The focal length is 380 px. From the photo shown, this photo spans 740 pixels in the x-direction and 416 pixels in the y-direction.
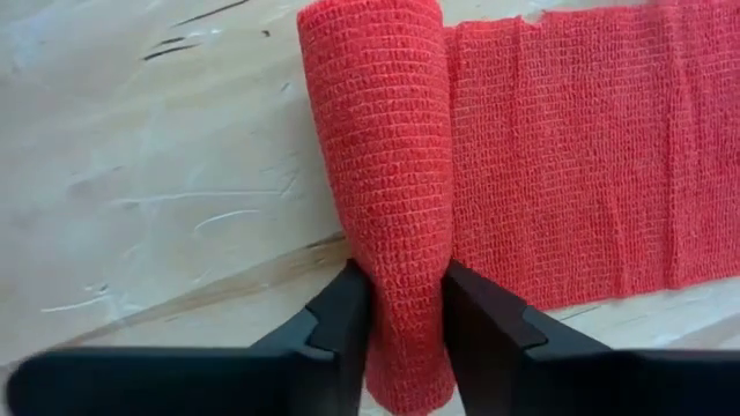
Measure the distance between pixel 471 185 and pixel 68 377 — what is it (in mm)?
110

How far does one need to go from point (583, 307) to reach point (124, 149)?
0.528ft

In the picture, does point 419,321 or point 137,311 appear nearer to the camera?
point 419,321

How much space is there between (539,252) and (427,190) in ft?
0.206

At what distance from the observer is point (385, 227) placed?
0.087 metres

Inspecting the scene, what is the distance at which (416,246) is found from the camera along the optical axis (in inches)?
3.47

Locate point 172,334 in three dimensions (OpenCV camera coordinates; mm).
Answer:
(-64, 40, 120)

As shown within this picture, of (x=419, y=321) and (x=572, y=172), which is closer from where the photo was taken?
(x=419, y=321)

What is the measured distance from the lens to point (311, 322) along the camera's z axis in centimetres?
6.6

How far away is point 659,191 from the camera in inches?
5.16

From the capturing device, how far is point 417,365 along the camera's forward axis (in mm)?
93

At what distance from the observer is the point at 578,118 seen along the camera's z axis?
12.4 cm

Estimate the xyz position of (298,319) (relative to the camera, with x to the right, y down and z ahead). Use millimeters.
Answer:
(-13, 20, 68)

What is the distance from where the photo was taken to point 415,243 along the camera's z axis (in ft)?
0.289

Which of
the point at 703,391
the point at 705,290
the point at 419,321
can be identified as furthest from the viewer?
the point at 705,290

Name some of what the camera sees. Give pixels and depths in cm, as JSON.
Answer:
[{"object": "small roll", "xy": [382, 163], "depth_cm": 8.6}]

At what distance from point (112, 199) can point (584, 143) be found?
0.496 ft

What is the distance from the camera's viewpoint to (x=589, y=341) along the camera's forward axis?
0.060 metres
